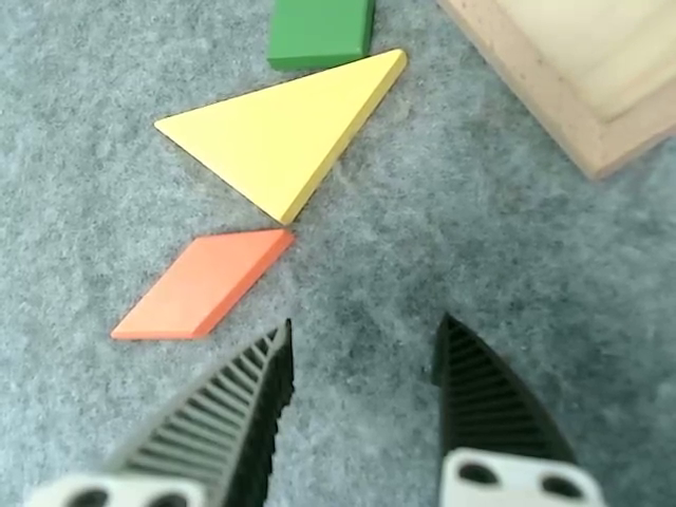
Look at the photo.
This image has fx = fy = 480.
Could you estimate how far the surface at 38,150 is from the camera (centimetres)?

21.2 centimetres.

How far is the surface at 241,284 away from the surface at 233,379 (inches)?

2.4 inches.

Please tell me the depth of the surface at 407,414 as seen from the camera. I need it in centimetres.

14.2 centimetres.

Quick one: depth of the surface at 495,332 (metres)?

0.139 metres.

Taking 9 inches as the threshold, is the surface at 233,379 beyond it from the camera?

No.

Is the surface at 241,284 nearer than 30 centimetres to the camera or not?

Yes.

